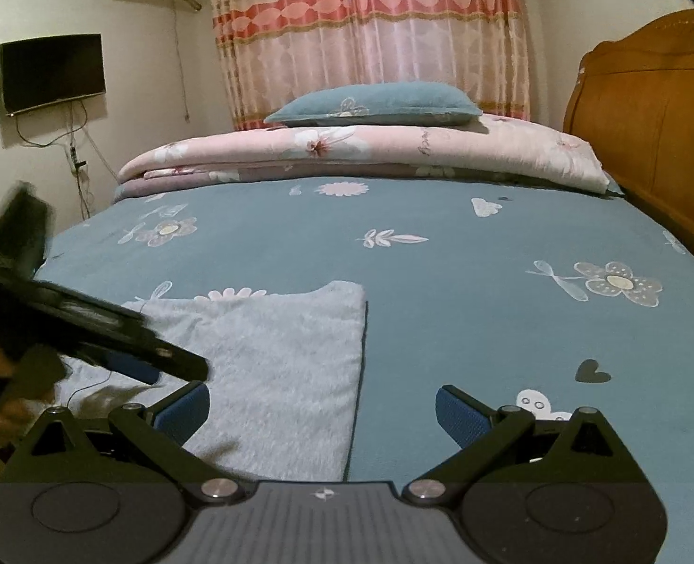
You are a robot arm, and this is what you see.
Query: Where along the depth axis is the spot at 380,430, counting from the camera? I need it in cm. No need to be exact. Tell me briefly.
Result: The depth of the spot at 380,430 is 26 centimetres.
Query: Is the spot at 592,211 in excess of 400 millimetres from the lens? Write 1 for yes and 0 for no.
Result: 1
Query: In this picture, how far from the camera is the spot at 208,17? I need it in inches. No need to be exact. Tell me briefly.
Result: The spot at 208,17 lies at roughly 86 inches from the camera.
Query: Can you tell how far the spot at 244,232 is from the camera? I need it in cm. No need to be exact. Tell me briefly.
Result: Along the camera's viewing axis, the spot at 244,232 is 70 centimetres out.
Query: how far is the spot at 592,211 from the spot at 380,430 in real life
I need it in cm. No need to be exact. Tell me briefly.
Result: The 3D distance between the spot at 380,430 and the spot at 592,211 comes to 80 centimetres.
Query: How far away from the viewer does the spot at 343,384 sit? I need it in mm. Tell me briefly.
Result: The z-distance from the camera to the spot at 343,384 is 302 millimetres.
